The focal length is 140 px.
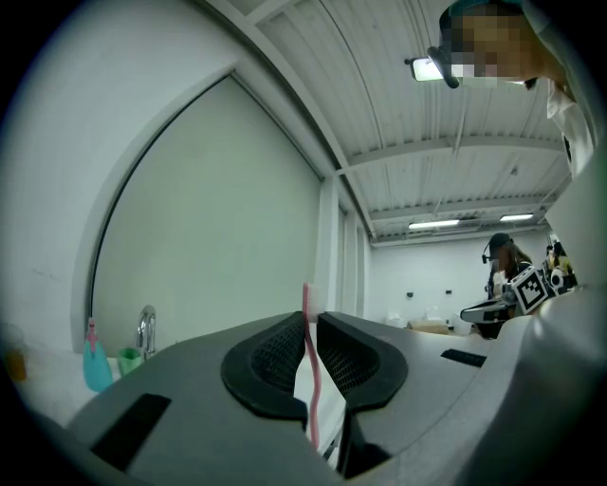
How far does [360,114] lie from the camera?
115.8cm

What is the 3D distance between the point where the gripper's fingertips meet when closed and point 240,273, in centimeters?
76.8

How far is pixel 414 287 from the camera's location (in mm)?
3230

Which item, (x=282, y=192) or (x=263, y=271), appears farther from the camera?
(x=282, y=192)

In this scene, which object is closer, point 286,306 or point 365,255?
point 286,306

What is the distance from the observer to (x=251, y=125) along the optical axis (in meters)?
0.876

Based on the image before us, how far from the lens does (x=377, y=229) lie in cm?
356.0

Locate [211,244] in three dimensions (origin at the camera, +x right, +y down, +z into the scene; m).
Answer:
(-0.462, 0.008, 0.641)

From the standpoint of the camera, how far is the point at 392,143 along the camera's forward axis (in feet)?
4.667

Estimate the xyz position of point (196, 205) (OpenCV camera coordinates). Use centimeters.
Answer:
(-51.8, -17.9, 58.2)

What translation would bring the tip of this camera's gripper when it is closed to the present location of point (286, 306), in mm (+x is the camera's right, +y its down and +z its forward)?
(-151, 447, 964)

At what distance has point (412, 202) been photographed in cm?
243.4

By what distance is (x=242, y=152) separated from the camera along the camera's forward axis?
2.678 feet

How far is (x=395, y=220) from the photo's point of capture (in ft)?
9.449

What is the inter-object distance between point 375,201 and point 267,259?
2.488 meters

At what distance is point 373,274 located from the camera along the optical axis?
3.835 metres

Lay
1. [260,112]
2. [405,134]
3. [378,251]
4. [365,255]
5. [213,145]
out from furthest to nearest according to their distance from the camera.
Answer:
[378,251] → [365,255] → [405,134] → [260,112] → [213,145]

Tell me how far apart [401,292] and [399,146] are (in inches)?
138.85

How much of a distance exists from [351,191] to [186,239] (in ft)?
7.910

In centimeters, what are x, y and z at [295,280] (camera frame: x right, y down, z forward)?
(-8.2, 32.1, 119.4)

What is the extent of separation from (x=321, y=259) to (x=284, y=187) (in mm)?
812

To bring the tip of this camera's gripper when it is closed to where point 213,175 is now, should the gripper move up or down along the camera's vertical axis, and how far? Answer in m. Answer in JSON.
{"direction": "up", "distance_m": 0.420}

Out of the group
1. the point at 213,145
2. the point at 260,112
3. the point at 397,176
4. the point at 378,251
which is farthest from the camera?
the point at 378,251

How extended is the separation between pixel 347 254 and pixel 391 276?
2234 millimetres

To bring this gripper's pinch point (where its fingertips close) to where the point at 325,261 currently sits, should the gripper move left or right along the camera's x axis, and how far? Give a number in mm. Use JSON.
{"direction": "right", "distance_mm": 208}

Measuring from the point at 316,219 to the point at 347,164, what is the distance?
33.54 inches

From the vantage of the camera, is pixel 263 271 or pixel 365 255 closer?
pixel 263 271
